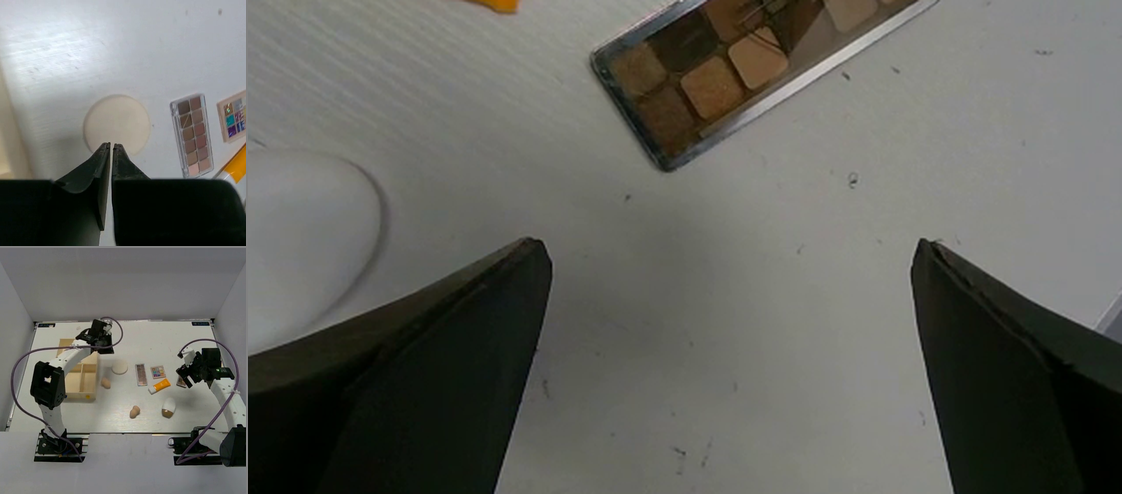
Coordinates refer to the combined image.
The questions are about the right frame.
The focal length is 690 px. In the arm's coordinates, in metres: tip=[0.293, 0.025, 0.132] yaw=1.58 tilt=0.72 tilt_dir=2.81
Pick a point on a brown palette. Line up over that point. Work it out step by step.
Brown palette: pixel (767, 29)
Spot straight below the gripper: (654, 157)
Gap right in the picture ≈ 0.043 m
Gap up in the picture ≈ 0.047 m
Picture right, in the arm's axes = (cos(yaw), sin(yaw)) = (cos(1.58), sin(1.58)) = (-0.009, 1.000)
Picture up, in the arm's axes = (-sin(yaw), cos(yaw)) = (-1.000, -0.009)
Move = gap right * picture right + gap up * picture up = 0.043 * (-0.009, 1.000) + 0.047 * (-1.000, -0.009) = (-0.047, 0.043) m
New position = tip + move = (0.293, 0.025) + (-0.047, 0.043) = (0.246, 0.068) m
Distance to move = sqrt((-0.047)^2 + 0.043^2) = 0.064 m
Already lined up (within 0.02 m)? 0.064 >= 0.02, so no
